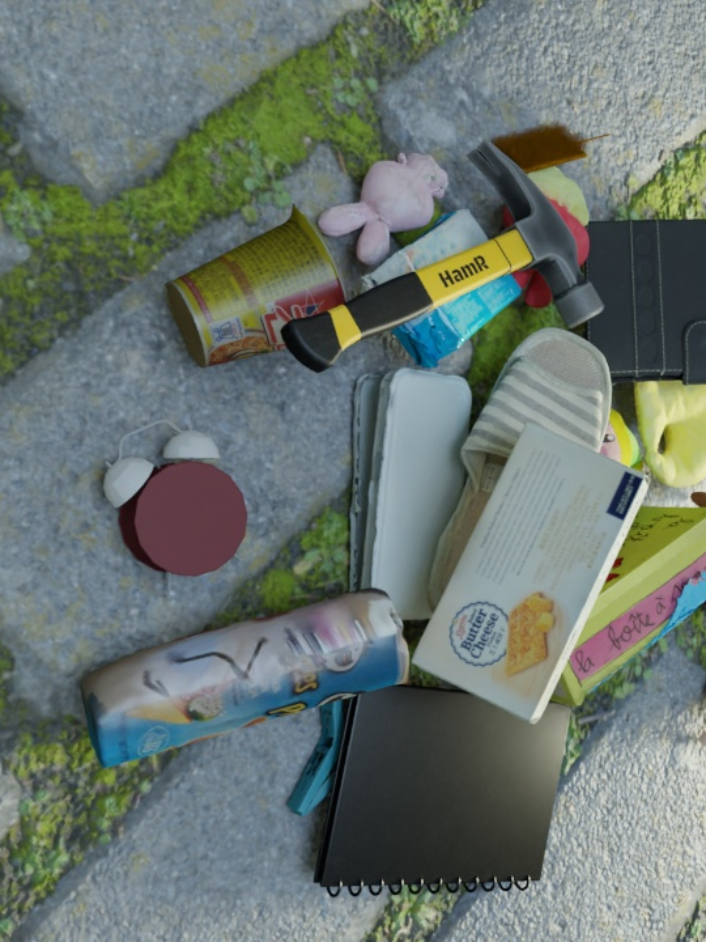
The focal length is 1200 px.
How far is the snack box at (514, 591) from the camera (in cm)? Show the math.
Edge pixels: (590, 449), (473, 694)
Actual size: about 21.1 cm
Size in pixels = sqrt((590 - 473)^2 + (694 - 449)^2) = 272 px
Depth = focal length * actual size / size in pixels = 1200 * 21.1 / 272 = 93.1 cm
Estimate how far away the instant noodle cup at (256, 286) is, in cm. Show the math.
Edge pixels: (184, 340), (330, 253)
Actual size: about 12.7 cm
Size in pixels = sqrt((330 - 184)^2 + (340 - 253)^2) = 170 px
Depth = focal length * actual size / size in pixels = 1200 * 12.7 / 170 = 89.6 cm
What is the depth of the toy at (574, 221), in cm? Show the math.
Edge pixels: (557, 167), (531, 308)
Actual size: about 12.8 cm
Size in pixels = sqrt((557 - 531)^2 + (308 - 167)^2) = 143 px
Depth = focal length * actual size / size in pixels = 1200 * 12.8 / 143 = 107.4 cm
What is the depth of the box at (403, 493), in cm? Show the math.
Edge pixels: (428, 370), (403, 619)
Actual size: about 20.7 cm
Size in pixels = sqrt((428 - 403)^2 + (619 - 370)^2) = 250 px
Depth = focal length * actual size / size in pixels = 1200 * 20.7 / 250 = 99.4 cm
